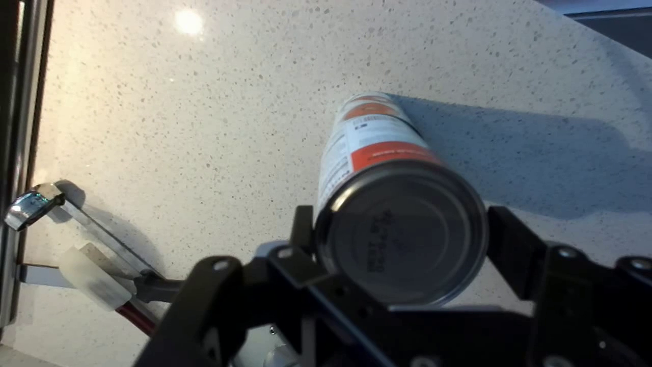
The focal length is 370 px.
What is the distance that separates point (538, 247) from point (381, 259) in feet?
0.19

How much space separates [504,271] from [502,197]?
10.30 inches

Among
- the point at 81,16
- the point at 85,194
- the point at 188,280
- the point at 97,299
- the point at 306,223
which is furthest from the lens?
the point at 97,299

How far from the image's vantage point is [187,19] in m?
0.34

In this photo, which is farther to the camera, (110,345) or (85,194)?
(110,345)

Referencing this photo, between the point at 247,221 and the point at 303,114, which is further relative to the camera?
the point at 247,221

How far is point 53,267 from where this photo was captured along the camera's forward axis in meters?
0.45

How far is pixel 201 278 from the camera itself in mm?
105

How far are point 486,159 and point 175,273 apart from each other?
36.7cm

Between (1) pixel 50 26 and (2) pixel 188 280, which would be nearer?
(2) pixel 188 280

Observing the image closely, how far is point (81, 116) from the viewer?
0.38 metres

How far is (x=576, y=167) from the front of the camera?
36.6 centimetres

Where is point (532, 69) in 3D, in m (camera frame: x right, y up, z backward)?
(0.182, 0.104, -0.335)

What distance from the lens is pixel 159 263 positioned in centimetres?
43.6

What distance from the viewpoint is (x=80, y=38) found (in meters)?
0.35

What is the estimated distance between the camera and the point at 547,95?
13.47 inches

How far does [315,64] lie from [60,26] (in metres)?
0.24

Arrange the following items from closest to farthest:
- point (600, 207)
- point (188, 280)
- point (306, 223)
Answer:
point (188, 280), point (306, 223), point (600, 207)

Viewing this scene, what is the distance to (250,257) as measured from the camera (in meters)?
0.43

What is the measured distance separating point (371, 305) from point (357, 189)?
0.205ft

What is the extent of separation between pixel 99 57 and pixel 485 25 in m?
0.35

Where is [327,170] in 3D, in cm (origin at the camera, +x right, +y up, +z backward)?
(0.0, 0.7, -17.3)

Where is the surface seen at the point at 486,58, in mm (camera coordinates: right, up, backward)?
(141, 113, -334)
